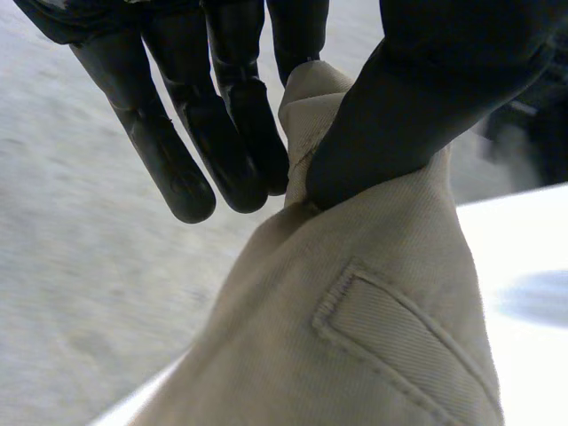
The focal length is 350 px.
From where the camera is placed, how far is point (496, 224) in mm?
503

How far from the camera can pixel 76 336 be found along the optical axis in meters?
0.521

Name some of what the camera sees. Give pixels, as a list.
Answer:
- shorts (355, 311)

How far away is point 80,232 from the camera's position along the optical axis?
1.798ft

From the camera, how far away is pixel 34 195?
0.523m

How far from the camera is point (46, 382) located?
0.492 m

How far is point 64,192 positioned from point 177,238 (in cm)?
19.1

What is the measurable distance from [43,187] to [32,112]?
0.122m

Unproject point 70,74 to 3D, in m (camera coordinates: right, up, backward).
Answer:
(-0.360, 0.238, -0.579)

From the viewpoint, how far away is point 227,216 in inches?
27.31

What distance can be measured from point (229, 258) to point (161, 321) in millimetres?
166

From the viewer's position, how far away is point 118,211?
0.585 m

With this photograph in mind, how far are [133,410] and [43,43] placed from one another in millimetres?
591

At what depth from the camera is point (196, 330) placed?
24.36 inches

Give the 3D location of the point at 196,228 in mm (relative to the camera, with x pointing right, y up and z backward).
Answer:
(-165, -24, -653)
